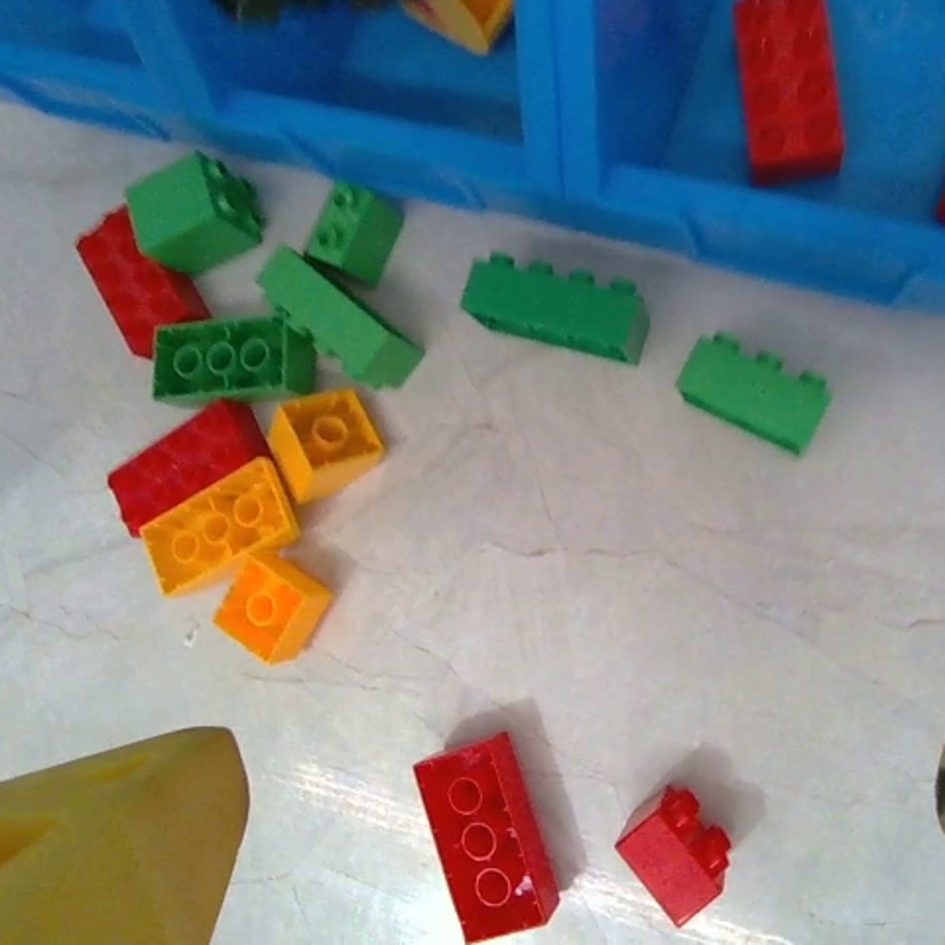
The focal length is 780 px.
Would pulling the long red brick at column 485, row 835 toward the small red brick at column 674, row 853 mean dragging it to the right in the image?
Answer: yes
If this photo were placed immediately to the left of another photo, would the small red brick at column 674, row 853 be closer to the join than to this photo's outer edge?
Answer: yes
